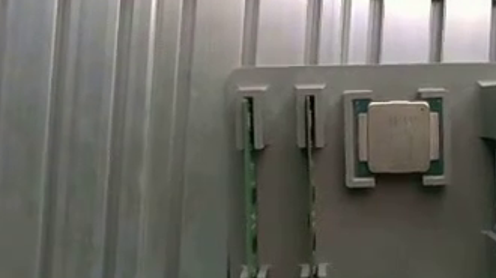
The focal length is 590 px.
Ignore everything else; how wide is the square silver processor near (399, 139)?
4 cm
